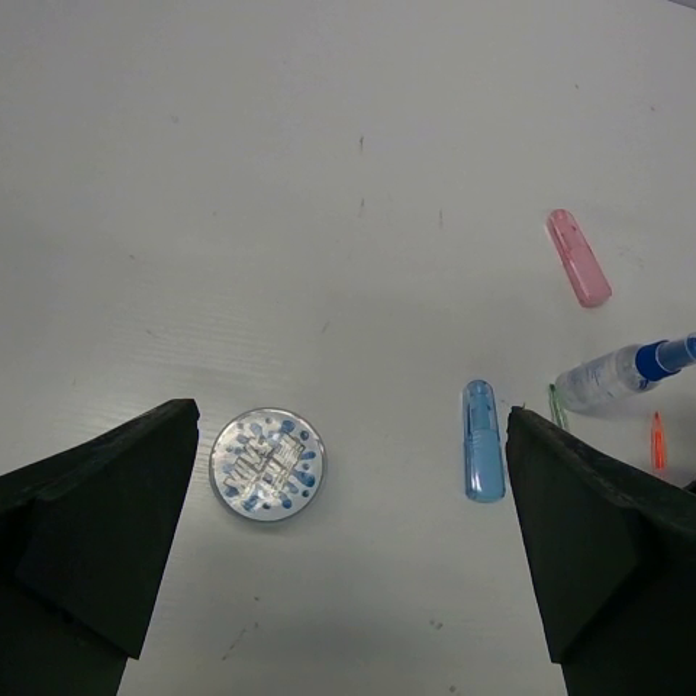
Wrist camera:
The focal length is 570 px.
(1) What side-to-side motion aligns the claw with the small bottle at (630, 370)?
Solution: Right by 6.5 inches
(2) State the lateral offset of the orange pen at (659, 450) with respect to the gripper tips.
Solution: Right by 9.0 inches
